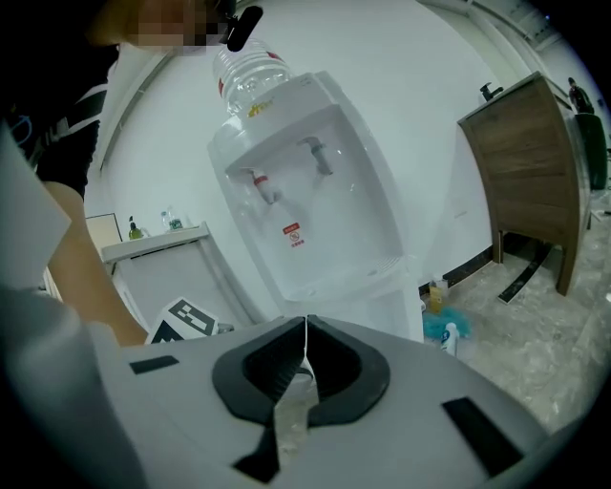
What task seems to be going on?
Possibly getting water from the dispenser
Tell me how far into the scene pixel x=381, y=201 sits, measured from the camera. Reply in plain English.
Pixel x=381, y=201 sits about 227 millimetres away.
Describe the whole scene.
A gripper with dark jaws points towards a white machine with two taps and a clear bottle on top, standing against a white wall. A wooden cabinet stands on the right, and clear plastic sheeting covers the floor near it. Part of a person can be seen on the left.
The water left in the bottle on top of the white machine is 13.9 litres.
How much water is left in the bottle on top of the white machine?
13.9 litres
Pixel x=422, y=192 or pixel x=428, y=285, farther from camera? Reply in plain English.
It would be pixel x=428, y=285.
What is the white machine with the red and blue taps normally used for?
It is used for dispensing hot and cold drinking water.
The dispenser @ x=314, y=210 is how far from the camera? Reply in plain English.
It's roughly 269 millimetres from the lens.
